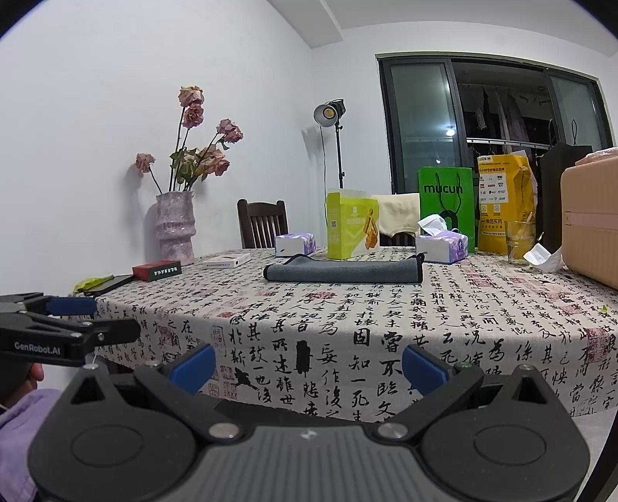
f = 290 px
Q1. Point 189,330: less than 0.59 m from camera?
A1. yep

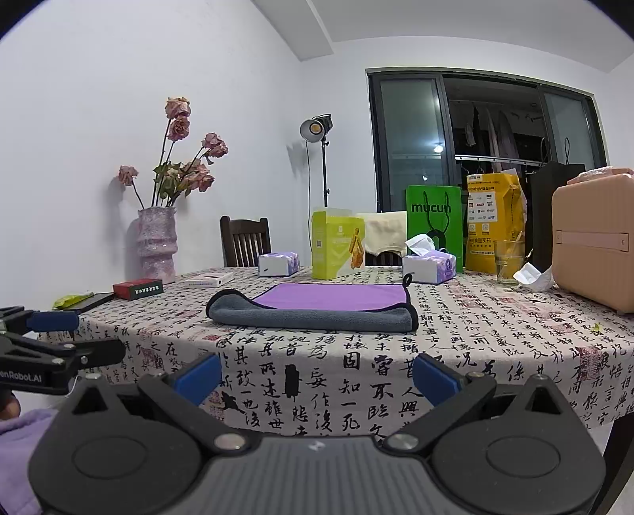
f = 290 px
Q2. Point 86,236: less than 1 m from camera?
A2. yep

